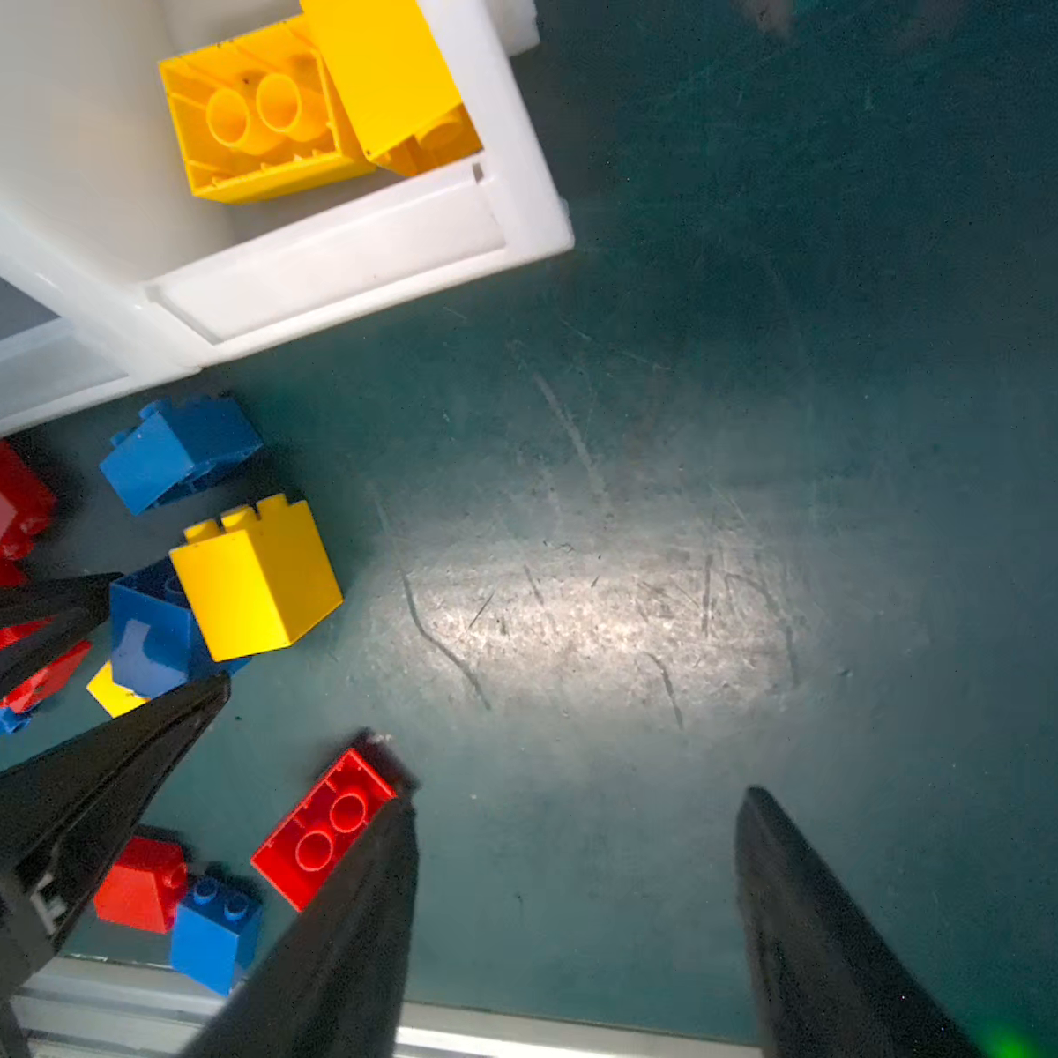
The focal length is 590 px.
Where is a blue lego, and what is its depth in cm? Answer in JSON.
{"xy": [192, 443], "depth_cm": 18.7}
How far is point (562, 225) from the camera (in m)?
0.141
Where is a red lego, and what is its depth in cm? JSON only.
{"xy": [304, 850], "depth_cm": 22.3}
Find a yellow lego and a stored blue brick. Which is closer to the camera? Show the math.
Yellow lego: at (251, 563), depth ≈ 19.0 cm
Stored blue brick: at (216, 931), depth ≈ 25.9 cm
Depths: 19.0 < 25.9
Closer: yellow lego
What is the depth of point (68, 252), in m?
0.139
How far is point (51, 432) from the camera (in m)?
0.231
